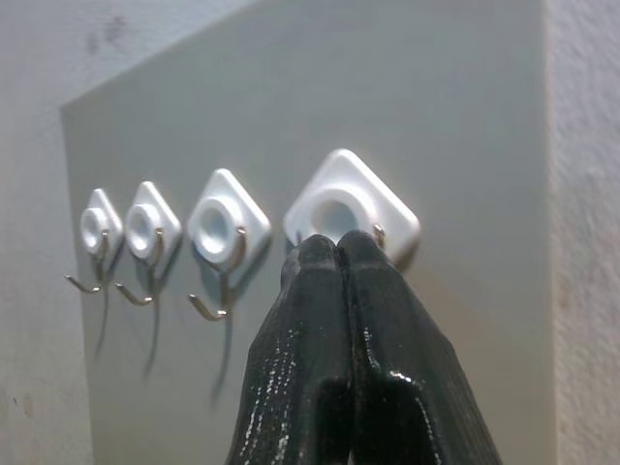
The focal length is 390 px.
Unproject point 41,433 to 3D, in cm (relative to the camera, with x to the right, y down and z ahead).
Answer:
(-24.6, 18.7, 35.9)

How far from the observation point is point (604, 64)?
0.090 metres

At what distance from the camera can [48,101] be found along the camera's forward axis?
285 mm

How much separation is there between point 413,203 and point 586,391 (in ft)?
0.213

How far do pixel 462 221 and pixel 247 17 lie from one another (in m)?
0.111

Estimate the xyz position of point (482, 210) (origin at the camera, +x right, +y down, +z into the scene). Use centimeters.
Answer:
(4.7, -0.5, 10.6)

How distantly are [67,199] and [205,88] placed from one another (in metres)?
0.169

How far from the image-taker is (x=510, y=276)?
10.4cm

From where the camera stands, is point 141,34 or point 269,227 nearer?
point 269,227

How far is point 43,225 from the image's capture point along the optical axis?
12.30 inches

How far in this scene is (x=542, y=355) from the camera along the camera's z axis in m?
0.102

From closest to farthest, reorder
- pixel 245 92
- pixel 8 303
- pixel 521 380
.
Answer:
pixel 521 380 → pixel 245 92 → pixel 8 303

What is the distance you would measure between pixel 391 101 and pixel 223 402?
15.1cm

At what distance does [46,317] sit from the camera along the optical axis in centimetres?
32.7

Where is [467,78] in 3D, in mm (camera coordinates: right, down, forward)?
(43, -41, 107)

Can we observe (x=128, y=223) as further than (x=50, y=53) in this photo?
No

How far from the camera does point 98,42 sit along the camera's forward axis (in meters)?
0.234

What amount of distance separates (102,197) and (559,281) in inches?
9.21

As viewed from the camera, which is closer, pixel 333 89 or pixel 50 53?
pixel 333 89

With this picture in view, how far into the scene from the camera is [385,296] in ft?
0.222

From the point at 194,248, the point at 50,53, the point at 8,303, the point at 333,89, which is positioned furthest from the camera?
the point at 8,303

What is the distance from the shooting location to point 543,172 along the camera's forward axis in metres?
0.098
